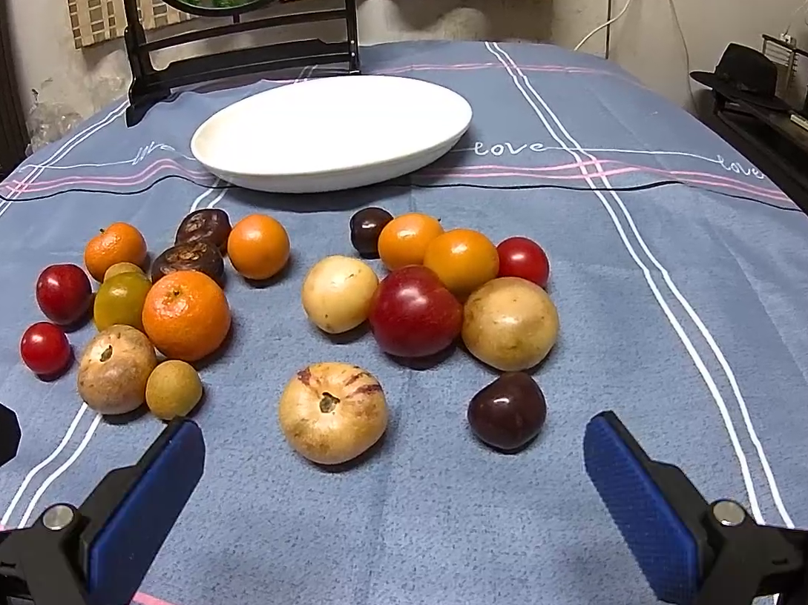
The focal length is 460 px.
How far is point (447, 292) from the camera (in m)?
0.20
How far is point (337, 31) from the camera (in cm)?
114.3
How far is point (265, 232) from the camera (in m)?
0.25
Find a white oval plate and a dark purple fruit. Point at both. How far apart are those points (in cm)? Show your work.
White oval plate: pixel (342, 130), depth: about 42.9 cm
Dark purple fruit: pixel (507, 414), depth: about 16.4 cm
Gap in the image plane: about 22.4 cm
Depth gap = 42.9 - 16.4 = 26.5 cm
Distance = sqrt(gap in the image plane^2 + depth gap^2) = sqrt(22.4^2 + 26.5^2) = 34.7 cm
